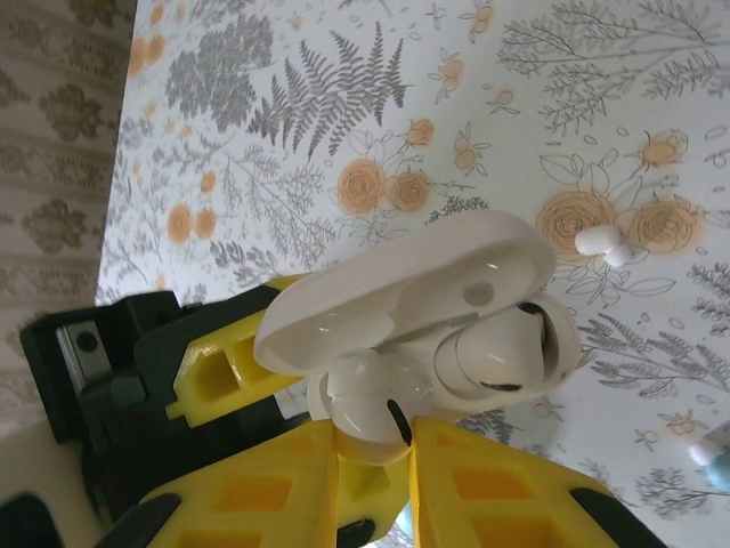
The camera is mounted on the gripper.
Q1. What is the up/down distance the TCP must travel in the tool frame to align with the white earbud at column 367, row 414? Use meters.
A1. 0.011m up

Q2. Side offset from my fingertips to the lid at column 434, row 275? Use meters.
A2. 0.010m to the right

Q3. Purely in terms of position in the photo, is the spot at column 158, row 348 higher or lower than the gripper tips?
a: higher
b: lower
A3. a

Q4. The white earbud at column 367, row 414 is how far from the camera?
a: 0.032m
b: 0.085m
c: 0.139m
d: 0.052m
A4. b

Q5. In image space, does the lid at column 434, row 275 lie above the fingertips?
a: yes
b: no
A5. a

